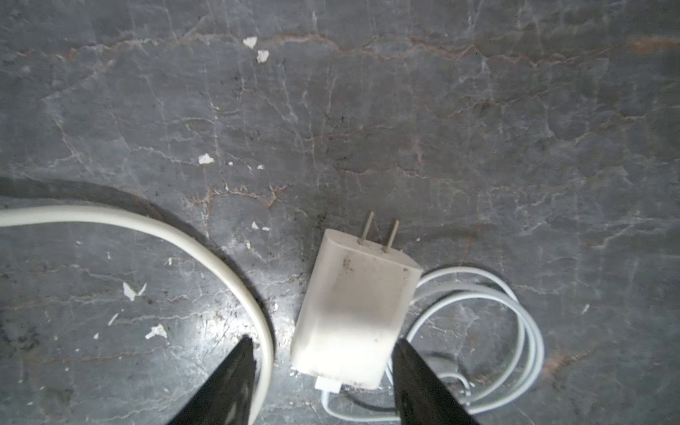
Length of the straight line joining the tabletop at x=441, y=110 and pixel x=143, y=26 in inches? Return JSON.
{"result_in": 5.5}

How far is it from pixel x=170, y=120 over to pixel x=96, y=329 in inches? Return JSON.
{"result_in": 4.3}

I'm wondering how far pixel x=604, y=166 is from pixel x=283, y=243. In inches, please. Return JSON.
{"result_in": 6.9}

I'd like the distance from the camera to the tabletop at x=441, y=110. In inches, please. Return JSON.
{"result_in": 4.6}

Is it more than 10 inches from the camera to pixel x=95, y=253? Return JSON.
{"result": false}

